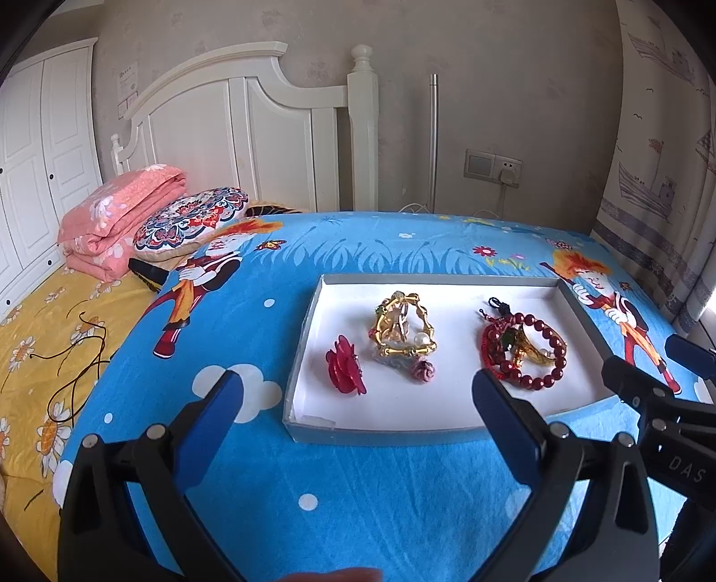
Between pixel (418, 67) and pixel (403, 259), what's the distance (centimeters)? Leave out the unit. 64.6
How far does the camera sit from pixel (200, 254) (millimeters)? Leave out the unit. 399
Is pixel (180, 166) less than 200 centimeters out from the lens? yep
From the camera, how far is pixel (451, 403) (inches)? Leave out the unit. 7.8
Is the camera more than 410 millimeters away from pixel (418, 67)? yep
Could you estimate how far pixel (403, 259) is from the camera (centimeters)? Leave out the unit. 38.1
